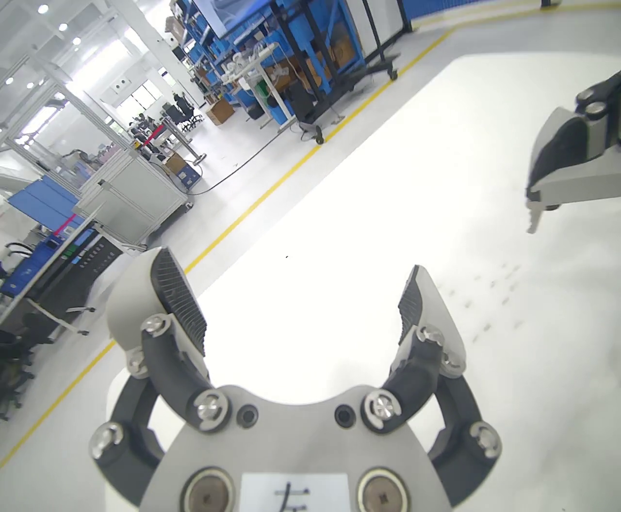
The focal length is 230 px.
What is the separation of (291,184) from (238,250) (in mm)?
708

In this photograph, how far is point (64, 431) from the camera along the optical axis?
5.281 feet

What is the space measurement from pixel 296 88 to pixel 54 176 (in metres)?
2.679

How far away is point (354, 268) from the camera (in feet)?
0.976

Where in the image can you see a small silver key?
[533,222]

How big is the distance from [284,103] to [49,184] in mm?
3858

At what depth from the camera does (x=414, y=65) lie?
6.789ft

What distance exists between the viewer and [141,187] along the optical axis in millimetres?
2604

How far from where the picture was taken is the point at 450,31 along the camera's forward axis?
7.080ft

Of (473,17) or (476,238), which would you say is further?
(473,17)

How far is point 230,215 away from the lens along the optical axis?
222.4cm

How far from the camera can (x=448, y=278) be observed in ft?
0.769

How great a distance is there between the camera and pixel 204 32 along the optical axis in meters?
3.609

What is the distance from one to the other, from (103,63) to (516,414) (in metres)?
7.705

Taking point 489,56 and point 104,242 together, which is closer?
point 489,56

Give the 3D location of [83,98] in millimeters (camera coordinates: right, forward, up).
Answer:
(-2368, 2290, 1718)

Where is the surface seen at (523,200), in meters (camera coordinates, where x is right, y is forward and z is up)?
(0.242, 0.239, 0.061)

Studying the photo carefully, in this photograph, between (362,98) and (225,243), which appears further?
(362,98)
